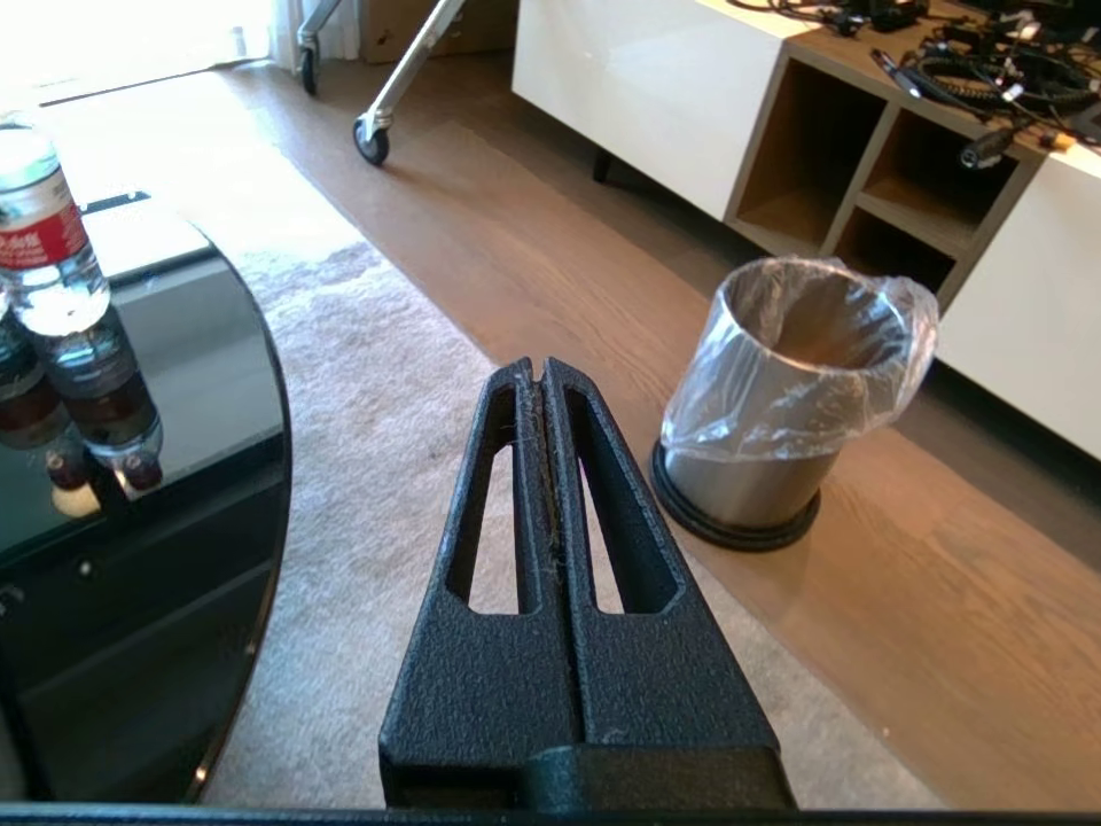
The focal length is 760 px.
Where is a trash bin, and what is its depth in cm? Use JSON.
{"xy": [729, 439], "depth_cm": 78.5}
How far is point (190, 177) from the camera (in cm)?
147.1
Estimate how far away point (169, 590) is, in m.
0.396
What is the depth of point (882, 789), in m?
0.764
